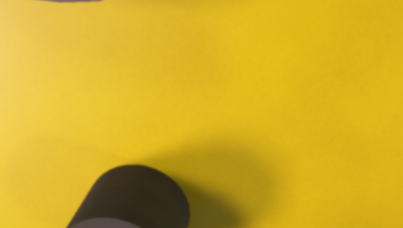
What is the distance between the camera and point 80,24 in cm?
16.2

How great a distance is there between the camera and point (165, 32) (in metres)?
0.159

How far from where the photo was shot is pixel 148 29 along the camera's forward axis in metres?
0.159

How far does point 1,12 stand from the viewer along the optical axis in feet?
0.537

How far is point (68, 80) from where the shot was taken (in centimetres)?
16.8

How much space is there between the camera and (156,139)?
170 mm

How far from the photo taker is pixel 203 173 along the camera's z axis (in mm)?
172
